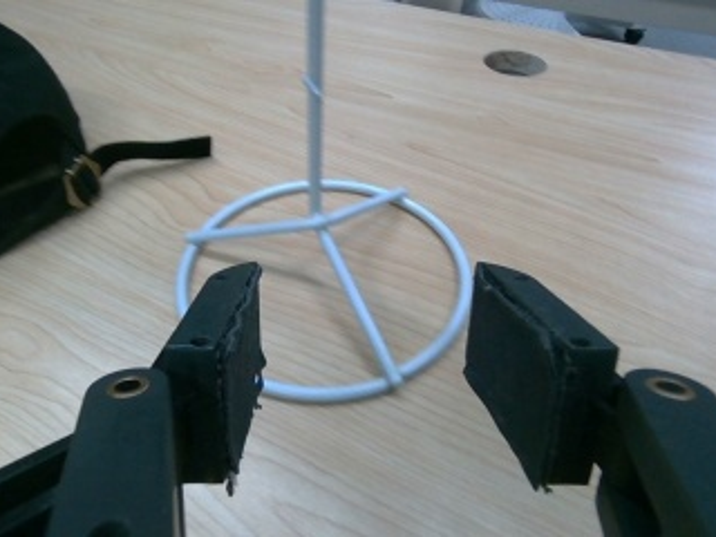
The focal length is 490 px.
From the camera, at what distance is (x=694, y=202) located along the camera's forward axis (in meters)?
0.28

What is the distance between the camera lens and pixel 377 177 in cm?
28.4

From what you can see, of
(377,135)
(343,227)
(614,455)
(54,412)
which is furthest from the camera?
(377,135)

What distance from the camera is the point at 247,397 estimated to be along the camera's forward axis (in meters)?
0.08

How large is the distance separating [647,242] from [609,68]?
21.2 centimetres

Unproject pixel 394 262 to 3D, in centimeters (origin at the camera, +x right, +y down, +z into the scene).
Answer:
(1.7, -0.3, 23.7)

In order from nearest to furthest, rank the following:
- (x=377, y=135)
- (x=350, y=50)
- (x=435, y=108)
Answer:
(x=377, y=135) < (x=435, y=108) < (x=350, y=50)

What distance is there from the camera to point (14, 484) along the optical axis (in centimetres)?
5.8

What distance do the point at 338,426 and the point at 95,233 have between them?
165mm

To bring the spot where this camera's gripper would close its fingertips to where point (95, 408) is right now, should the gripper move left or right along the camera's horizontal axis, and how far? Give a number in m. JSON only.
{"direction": "left", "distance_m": 0.035}

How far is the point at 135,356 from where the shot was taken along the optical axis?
19.4 centimetres

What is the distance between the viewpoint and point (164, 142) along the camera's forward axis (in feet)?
0.92

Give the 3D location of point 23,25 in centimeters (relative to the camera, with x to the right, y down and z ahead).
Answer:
(-32.1, -23.3, 44.1)

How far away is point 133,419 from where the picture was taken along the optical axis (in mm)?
59

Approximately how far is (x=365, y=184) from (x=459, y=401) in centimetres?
13.3

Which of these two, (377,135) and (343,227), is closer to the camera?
(343,227)

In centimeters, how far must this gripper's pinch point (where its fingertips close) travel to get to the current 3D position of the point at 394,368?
8.3

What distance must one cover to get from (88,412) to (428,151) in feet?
0.90

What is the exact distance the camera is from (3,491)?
0.06m

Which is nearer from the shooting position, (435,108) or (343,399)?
(343,399)

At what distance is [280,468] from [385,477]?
36 millimetres

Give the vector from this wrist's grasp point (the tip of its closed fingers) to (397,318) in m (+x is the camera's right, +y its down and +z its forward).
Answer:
(0.016, 0.015, 0.101)

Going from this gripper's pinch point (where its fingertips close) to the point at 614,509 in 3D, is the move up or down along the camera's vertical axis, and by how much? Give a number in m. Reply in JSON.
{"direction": "down", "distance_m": 0.027}

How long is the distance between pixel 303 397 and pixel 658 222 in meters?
0.21

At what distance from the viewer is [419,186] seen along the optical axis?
0.918 ft

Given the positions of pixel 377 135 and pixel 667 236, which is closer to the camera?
pixel 667 236

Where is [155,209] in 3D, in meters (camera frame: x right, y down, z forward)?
(-0.111, -0.032, 0.259)
